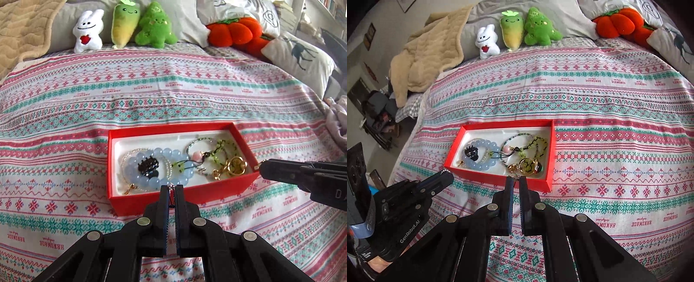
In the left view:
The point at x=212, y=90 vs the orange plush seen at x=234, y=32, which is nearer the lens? point at x=212, y=90
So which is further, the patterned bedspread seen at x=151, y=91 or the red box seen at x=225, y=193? patterned bedspread
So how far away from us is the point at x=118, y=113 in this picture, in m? 0.268
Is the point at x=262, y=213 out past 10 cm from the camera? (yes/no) yes
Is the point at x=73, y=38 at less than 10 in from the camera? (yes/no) no
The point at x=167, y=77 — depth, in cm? 36.2
